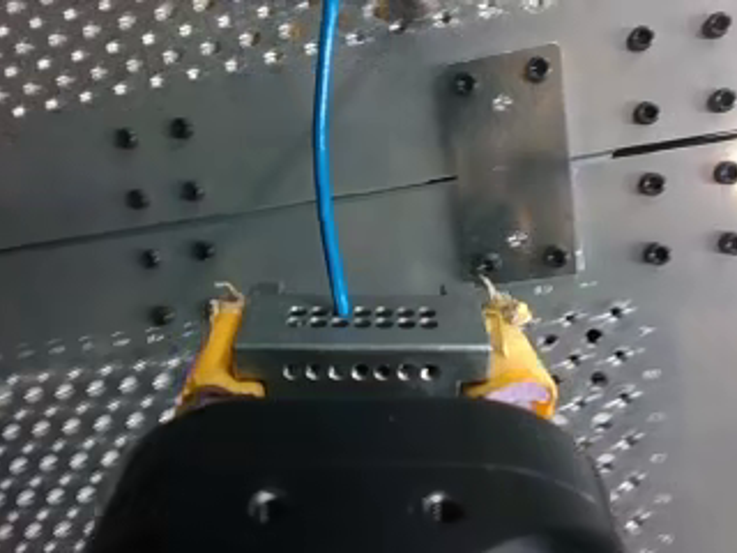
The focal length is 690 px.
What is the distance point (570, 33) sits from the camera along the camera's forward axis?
32.0 cm

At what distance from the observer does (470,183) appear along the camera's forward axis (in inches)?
13.29

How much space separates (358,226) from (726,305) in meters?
0.179

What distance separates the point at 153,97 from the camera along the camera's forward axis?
0.350 metres

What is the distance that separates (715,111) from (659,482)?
177mm

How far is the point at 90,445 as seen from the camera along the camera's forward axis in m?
0.385

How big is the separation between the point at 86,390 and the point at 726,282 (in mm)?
331

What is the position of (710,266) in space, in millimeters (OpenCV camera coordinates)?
(157, -5, 322)

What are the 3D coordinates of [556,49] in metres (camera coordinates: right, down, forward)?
(0.085, -0.102, 0.317)

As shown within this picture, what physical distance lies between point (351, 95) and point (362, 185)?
0.145 ft

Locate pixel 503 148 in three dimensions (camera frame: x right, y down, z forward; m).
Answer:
(0.064, -0.060, 0.330)

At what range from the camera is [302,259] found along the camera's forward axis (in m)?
0.345

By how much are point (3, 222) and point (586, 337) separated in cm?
31.2

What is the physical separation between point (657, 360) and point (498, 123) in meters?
0.136

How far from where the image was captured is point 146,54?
0.351m

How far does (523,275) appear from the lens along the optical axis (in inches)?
13.02

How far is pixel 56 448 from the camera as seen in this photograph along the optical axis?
0.390 m

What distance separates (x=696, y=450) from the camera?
0.336 meters
